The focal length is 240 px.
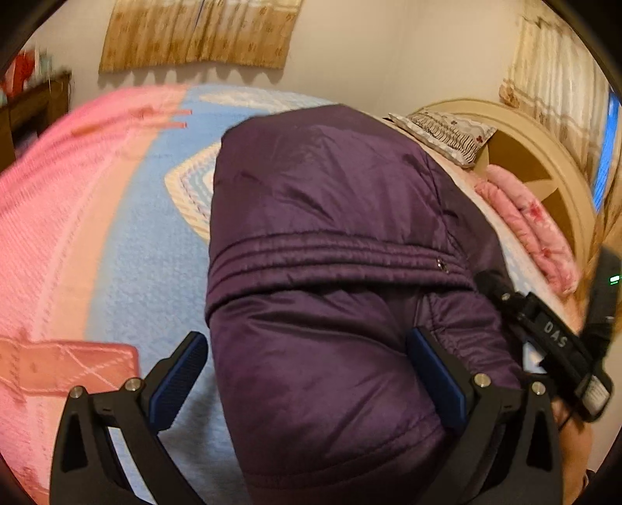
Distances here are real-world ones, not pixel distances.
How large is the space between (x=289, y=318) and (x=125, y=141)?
15.88 inches

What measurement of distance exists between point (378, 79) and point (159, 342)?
2.19 meters

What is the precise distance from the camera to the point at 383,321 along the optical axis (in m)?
0.10

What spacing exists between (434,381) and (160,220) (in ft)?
0.73

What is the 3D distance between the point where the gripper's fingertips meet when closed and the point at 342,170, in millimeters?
93

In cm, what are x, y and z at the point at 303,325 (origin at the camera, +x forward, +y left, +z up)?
(9.0, 0.0, -2.3)

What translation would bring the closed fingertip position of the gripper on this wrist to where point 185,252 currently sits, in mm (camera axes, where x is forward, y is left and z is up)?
(36, 88, 44)

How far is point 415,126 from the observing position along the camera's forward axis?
1019mm

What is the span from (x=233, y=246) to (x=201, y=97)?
28.84 inches

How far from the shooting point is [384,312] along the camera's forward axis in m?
0.10

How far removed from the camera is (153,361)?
105 mm

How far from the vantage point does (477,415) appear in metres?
0.05

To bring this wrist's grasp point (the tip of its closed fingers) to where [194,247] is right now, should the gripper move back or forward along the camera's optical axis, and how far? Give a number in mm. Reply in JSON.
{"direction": "forward", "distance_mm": 43}

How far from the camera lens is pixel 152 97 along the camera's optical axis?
49.0 centimetres

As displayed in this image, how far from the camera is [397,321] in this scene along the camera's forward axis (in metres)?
0.11

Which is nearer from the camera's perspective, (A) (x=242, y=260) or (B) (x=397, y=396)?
(B) (x=397, y=396)

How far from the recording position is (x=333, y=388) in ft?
0.24

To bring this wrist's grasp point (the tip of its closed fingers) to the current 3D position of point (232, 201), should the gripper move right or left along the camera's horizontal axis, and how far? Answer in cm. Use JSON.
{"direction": "left", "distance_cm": 3.9}

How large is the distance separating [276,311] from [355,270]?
0.04 meters

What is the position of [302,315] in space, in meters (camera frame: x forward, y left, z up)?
(0.090, 0.000, -0.019)

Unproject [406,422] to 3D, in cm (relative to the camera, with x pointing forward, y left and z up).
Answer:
(6.4, -3.6, -5.4)

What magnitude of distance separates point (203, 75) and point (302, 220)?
70.19 inches

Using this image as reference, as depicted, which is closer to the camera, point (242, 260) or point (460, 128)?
point (242, 260)

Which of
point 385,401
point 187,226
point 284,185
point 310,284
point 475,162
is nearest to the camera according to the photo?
point 385,401

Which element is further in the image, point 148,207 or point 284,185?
point 148,207

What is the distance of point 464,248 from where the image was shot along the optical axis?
142 mm

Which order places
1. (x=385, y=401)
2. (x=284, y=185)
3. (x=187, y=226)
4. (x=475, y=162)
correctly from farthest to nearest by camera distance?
(x=475, y=162) → (x=187, y=226) → (x=284, y=185) → (x=385, y=401)
